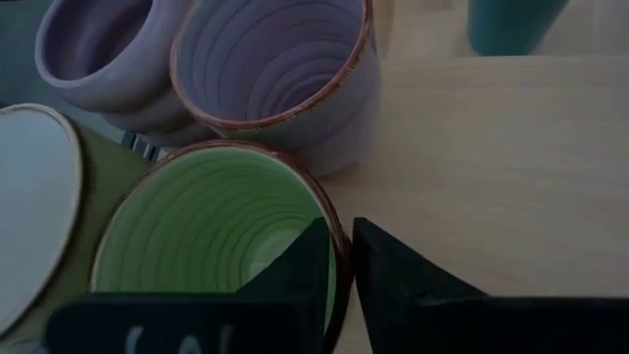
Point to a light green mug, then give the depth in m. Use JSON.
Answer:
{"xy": [211, 231], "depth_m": 0.149}

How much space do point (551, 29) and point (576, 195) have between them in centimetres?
28.6

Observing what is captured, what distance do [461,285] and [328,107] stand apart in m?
0.08

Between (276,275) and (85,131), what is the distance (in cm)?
11.5

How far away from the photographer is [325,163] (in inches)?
6.59

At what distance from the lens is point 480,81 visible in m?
0.20

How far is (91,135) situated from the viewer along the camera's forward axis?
13.2 cm

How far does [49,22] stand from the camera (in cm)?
16.8

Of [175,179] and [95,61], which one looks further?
[95,61]

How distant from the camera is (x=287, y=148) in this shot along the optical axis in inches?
5.50

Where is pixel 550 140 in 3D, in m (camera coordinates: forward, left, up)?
(0.180, -0.134, 0.023)

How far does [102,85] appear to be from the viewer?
5.84 inches

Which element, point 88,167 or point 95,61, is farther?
point 95,61

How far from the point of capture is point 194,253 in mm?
144

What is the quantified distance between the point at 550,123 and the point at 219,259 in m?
0.20

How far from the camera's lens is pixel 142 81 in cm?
15.0

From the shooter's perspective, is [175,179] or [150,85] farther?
[150,85]

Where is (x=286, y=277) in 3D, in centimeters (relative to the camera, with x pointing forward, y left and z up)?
(6.6, 0.6, -2.0)
